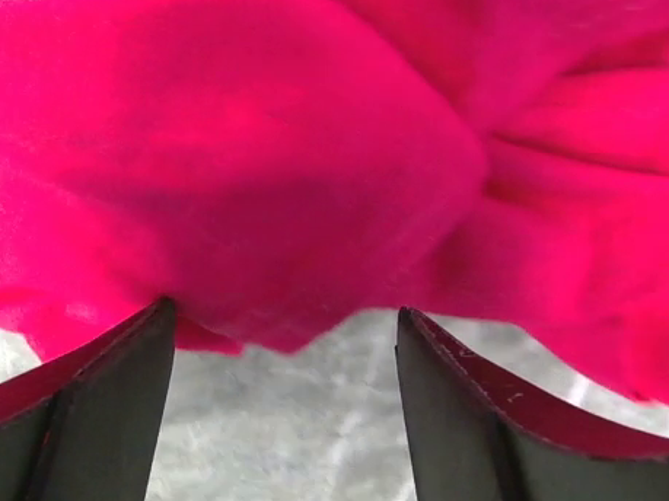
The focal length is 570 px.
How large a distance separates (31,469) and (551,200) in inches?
5.15

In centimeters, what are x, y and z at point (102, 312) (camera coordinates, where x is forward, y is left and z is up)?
(14.7, 6.1, -1.6)

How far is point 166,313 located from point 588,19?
0.115 m

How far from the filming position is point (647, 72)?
144 mm

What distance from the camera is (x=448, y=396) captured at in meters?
0.098

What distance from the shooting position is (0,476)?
0.066 meters

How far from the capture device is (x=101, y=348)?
0.108 meters

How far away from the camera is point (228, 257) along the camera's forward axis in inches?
5.06

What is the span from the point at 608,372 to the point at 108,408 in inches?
5.21

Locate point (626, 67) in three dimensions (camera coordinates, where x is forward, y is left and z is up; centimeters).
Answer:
(14.3, -7.2, 4.5)

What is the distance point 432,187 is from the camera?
0.407 feet

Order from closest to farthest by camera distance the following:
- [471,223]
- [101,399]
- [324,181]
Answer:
[101,399] → [324,181] → [471,223]

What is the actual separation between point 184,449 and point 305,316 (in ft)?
0.239

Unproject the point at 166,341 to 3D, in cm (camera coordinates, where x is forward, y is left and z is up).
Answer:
(14.1, 4.2, -2.3)

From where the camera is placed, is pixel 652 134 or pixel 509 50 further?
pixel 652 134

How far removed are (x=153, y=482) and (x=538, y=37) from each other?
173mm

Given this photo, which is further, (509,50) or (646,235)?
(646,235)

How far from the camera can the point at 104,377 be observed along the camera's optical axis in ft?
0.321

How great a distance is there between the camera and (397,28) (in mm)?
106

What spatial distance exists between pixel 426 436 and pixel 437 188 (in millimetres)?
52

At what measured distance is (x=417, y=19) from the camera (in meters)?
0.106

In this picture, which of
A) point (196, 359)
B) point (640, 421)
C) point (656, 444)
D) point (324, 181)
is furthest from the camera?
point (640, 421)
